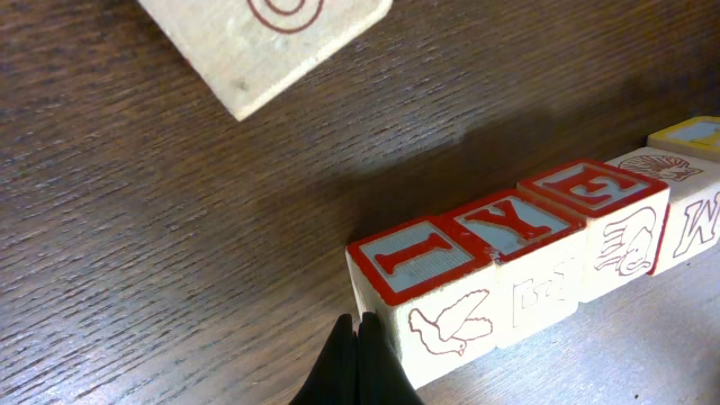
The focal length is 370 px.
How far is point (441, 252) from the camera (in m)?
0.094
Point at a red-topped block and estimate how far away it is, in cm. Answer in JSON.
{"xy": [619, 198], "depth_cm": 10.0}
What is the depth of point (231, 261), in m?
0.095
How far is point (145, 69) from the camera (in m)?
0.073
